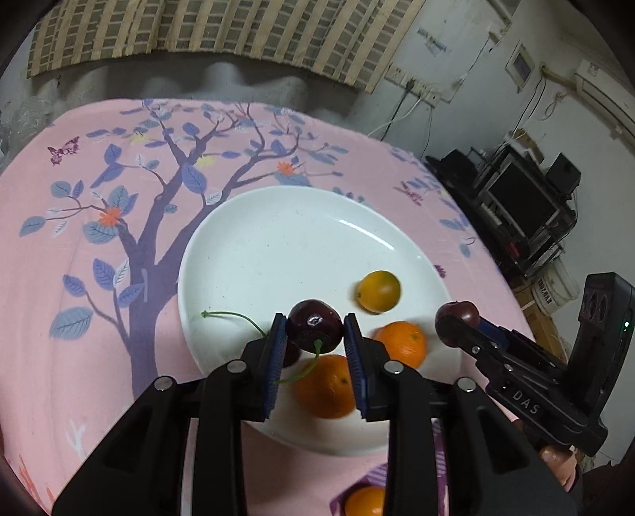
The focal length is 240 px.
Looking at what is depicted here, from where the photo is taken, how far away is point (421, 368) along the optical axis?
199 mm

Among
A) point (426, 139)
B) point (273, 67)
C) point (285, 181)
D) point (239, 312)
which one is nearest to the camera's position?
point (239, 312)

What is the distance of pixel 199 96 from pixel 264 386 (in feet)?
3.194

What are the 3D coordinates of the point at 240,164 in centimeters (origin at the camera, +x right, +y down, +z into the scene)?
(-9.5, -12.6, 28.9)

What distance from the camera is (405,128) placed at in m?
1.008

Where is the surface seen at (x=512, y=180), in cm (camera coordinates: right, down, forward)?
(117.2, -48.1, 103.1)

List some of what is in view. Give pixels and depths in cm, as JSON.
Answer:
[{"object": "white oval plate", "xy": [278, 246], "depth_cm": 22.8}, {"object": "dark cherry", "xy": [314, 326], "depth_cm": 11.1}, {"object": "yellow-green citrus", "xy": [379, 291], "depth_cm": 20.2}]

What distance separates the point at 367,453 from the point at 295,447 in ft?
0.148

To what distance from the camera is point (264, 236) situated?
0.740ft

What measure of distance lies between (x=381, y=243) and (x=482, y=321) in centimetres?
14.8

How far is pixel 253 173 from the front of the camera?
28.8cm

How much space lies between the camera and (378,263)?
0.876 ft

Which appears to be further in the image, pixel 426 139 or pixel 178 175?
pixel 426 139

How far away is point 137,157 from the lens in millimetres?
225

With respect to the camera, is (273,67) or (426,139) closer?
(273,67)

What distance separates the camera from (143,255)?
0.167 meters

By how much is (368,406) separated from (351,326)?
4.8cm

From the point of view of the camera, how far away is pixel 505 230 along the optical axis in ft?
2.945
